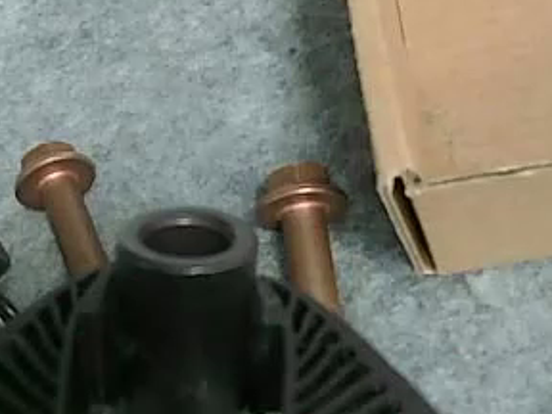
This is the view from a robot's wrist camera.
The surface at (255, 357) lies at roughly 12.1 cm from the camera.
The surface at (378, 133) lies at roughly 15.4 cm from the camera.
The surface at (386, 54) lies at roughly 16.3 cm from the camera.
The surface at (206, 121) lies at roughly 22.1 cm from the camera.
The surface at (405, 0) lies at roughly 21.9 cm from the camera.
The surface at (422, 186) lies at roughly 15.0 cm from the camera.
